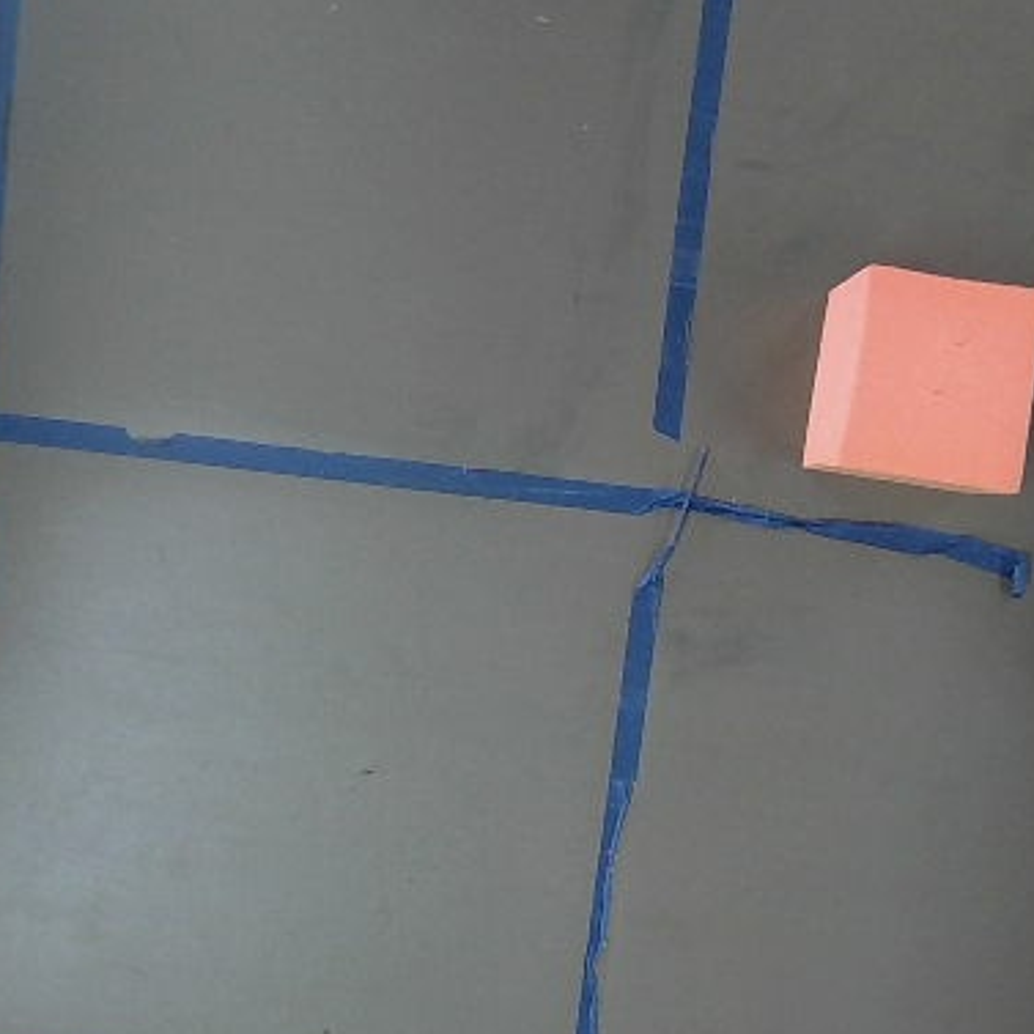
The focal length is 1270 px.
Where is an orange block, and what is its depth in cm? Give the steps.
Pixel: (925, 379)
Edge pixels: (911, 480), (942, 277)
Apparent size = √((942 - 911)² + (480 - 277)²) = 205 px
Physical size ≈ 6.2 cm
Depth = focal length · physical size / apparent size = 1270 · 6.2 / 205 = 38.4 cm
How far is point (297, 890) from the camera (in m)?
0.475
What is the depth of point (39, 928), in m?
0.476
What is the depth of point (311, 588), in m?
0.461
